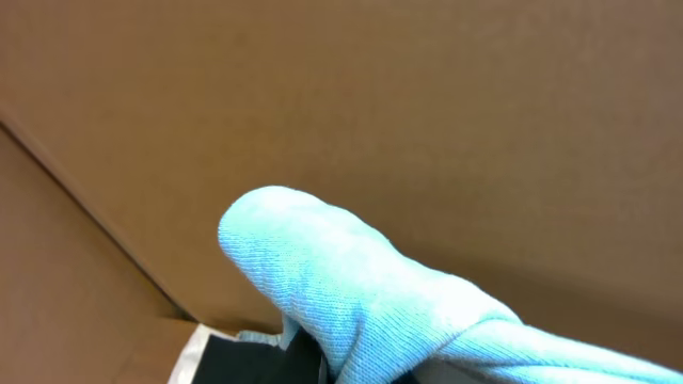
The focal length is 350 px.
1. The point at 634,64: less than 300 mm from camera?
yep
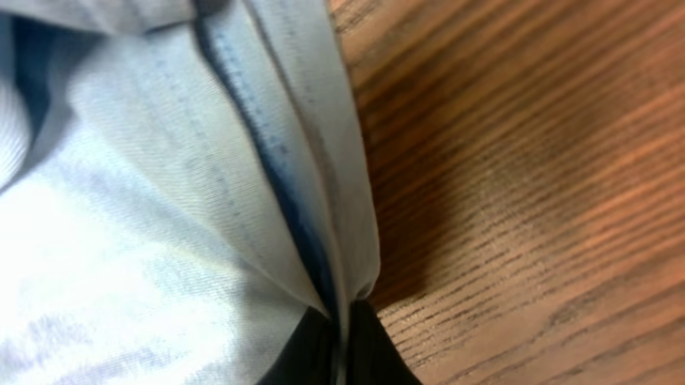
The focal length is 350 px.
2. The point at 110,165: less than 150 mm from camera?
yep
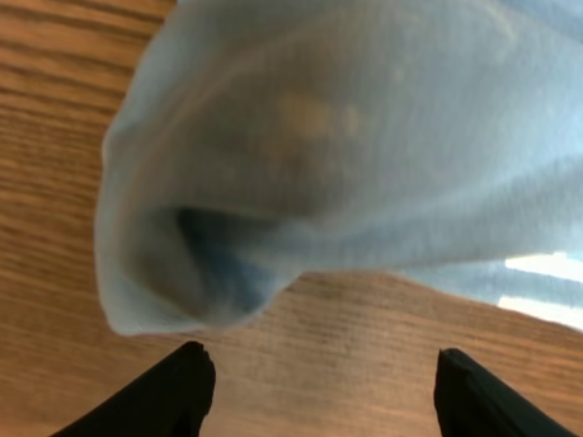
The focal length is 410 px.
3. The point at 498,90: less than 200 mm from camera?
yep
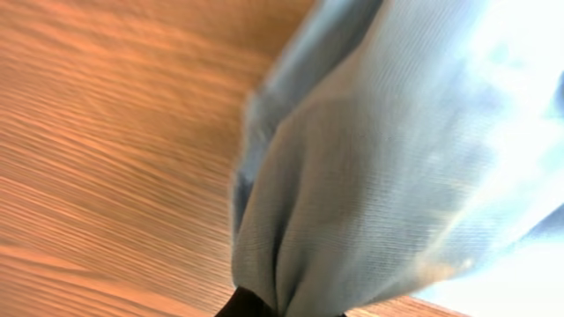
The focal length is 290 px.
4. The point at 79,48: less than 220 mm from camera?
yep
